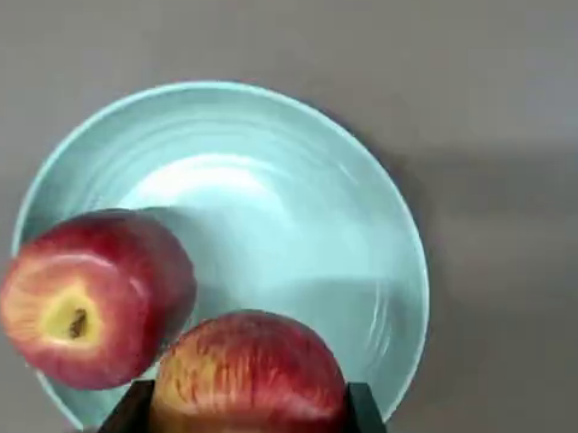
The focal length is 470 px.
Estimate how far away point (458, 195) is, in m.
0.23
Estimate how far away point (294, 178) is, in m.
0.22
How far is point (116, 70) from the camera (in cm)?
23.4
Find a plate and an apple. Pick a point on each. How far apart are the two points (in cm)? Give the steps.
Plate: at (293, 224), depth ~ 22.9 cm
Apple: at (100, 289), depth ~ 17.4 cm
Difference in the image plane ~ 7.9 cm
Depth difference = 22.9 - 17.4 = 5.5 cm
Straight-line distance = sqrt(difference in the image plane**2 + depth difference**2) = sqrt(7.9**2 + 5.5**2) = 9.6 cm
